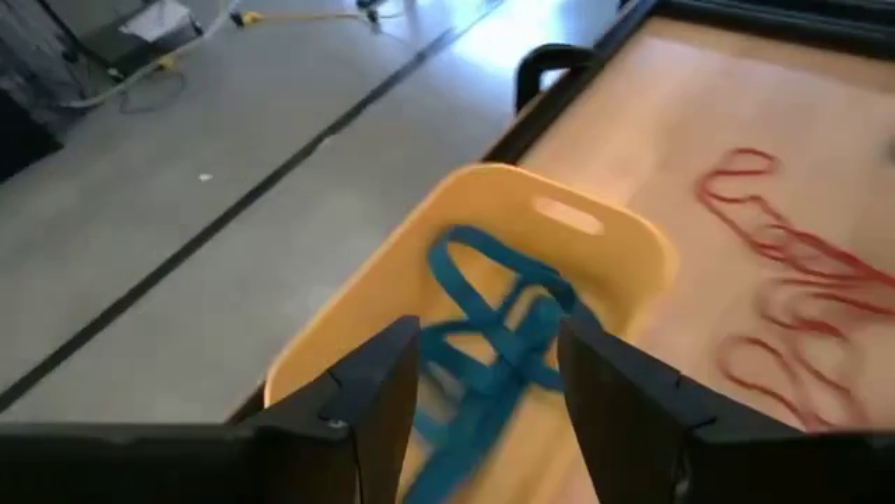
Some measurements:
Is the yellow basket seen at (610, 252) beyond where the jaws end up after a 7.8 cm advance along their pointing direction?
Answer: Yes
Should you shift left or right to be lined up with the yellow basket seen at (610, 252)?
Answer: right
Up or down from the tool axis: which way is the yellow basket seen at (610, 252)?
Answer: Down
